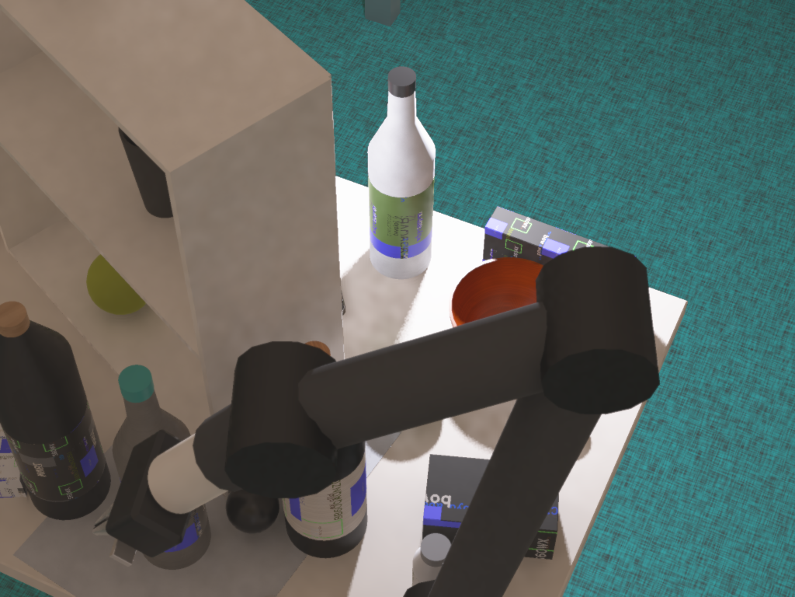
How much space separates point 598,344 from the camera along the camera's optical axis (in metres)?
0.88

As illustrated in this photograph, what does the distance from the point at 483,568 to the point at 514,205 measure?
1847mm

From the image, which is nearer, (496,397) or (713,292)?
(496,397)

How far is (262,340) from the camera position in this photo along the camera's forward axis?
4.519ft

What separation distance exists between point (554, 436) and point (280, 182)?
38.2 cm

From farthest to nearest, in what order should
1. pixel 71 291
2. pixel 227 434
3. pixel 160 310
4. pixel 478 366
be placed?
pixel 71 291, pixel 160 310, pixel 227 434, pixel 478 366

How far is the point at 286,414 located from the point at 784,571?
1705 mm

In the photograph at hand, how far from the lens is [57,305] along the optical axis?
5.585 ft

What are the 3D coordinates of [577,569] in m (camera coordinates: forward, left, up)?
(2.439, -0.306, -0.460)

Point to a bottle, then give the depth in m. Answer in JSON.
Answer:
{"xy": [400, 185], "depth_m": 1.603}

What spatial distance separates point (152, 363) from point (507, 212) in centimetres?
44.8

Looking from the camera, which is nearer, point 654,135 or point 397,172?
point 397,172

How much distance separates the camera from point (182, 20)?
1.23m

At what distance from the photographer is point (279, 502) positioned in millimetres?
1515

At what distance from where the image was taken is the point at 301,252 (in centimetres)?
132.6

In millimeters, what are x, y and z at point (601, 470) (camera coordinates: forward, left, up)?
(1578, -224, -189)

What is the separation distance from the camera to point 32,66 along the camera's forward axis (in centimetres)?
157.3

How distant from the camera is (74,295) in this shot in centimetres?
171.1
